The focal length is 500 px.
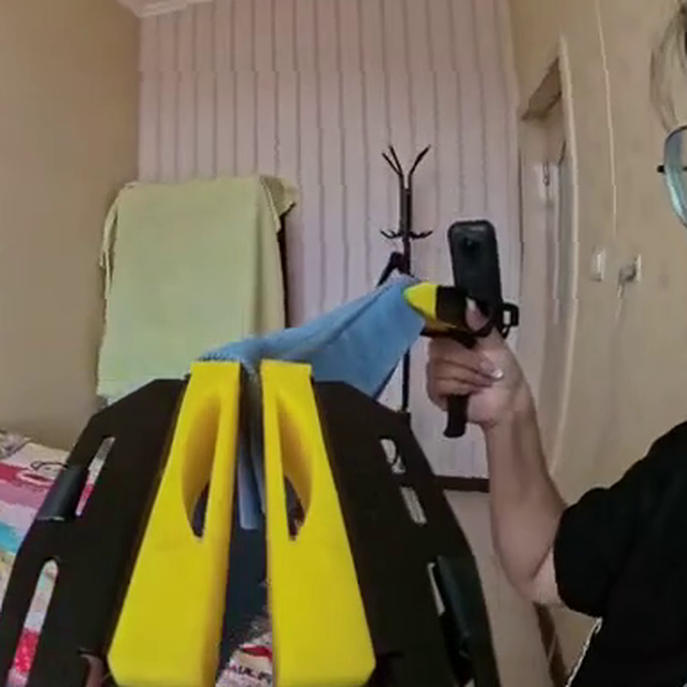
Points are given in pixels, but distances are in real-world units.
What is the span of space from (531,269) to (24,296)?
2.800 meters

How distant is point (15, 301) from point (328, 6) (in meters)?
2.691

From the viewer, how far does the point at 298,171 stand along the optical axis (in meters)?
3.055

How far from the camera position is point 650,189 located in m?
1.298

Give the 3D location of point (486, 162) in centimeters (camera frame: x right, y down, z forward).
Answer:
(91.0, -110.9, 299.9)

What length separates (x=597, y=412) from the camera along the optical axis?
1.699 m

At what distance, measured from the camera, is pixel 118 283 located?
2.728m

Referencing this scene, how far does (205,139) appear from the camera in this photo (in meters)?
3.061

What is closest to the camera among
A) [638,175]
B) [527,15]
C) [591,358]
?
[638,175]

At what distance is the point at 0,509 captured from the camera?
132.6 cm

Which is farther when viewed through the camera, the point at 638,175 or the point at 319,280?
the point at 319,280

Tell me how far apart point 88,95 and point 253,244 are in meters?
1.350

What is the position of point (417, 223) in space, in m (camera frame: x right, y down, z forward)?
(0.458, -0.723, 3.021)

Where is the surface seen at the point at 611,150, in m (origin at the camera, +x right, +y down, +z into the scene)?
(0.935, -0.655, 1.561)

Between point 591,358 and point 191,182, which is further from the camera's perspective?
point 191,182

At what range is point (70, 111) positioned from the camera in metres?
2.349

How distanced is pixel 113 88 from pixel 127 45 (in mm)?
403

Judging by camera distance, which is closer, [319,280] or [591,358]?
[591,358]

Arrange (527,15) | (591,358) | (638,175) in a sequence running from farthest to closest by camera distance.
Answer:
(527,15) → (591,358) → (638,175)

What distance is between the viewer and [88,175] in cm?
256.1

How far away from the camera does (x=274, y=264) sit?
2.850m

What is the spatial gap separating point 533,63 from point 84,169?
2.578 m

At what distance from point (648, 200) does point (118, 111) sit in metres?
2.920
